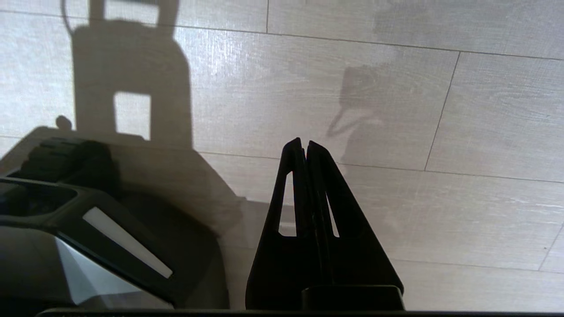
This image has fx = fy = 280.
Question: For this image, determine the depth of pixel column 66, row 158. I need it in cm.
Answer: 38.3

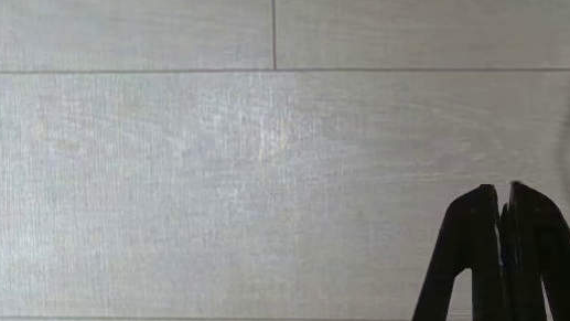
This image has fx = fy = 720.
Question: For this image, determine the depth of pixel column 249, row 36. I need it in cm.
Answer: 58.0

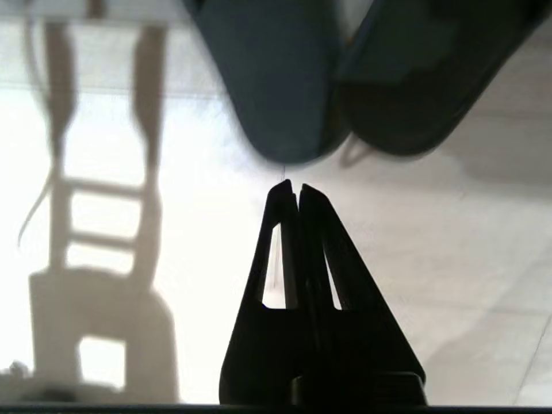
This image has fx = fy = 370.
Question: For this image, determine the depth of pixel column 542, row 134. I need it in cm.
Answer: 31.9

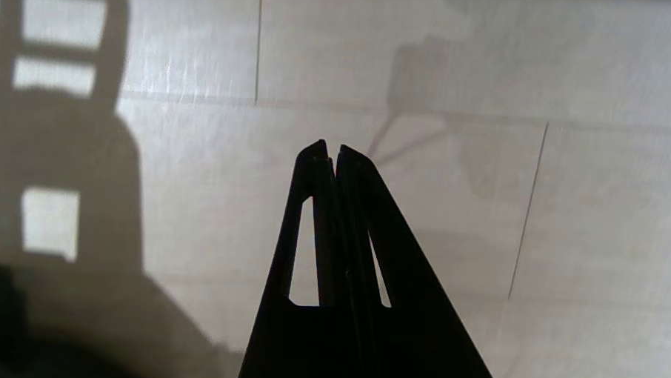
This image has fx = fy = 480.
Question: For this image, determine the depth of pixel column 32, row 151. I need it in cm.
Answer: 45.4

